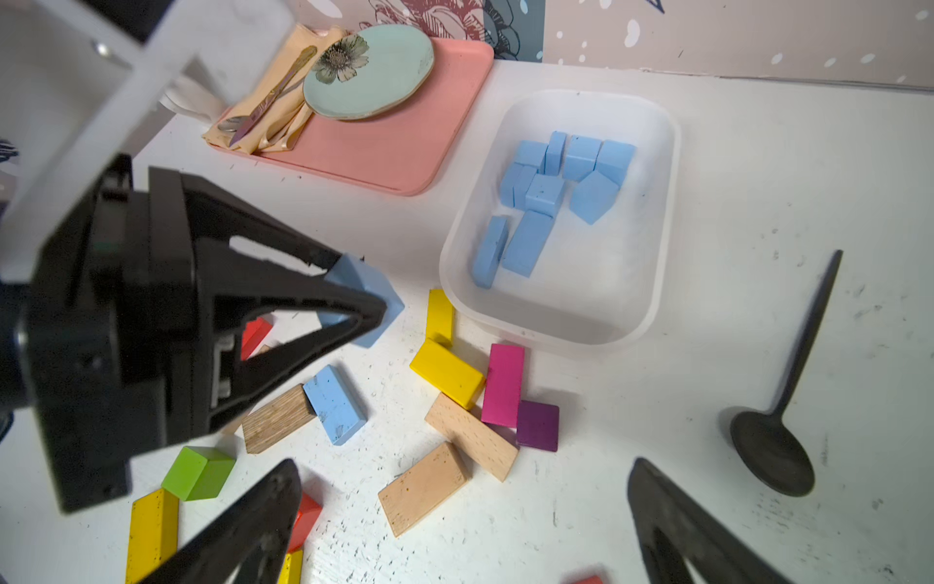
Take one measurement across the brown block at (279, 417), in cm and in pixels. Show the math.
Physical size: about 6.2 cm
Edge pixels: (244, 440), (308, 400)
Size in the image = sqrt((308 - 244)^2 + (440 - 400)^2) = 75 px
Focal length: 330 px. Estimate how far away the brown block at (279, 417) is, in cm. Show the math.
Depth = focal length * physical size / size in the image = 330 * 6.2 / 75 = 27.3 cm
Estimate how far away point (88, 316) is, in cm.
7.0
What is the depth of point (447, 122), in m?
0.429
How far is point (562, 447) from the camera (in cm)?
25.5
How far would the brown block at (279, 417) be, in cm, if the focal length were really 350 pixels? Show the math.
Depth = focal length * physical size / size in the image = 350 * 6.2 / 75 = 28.9 cm
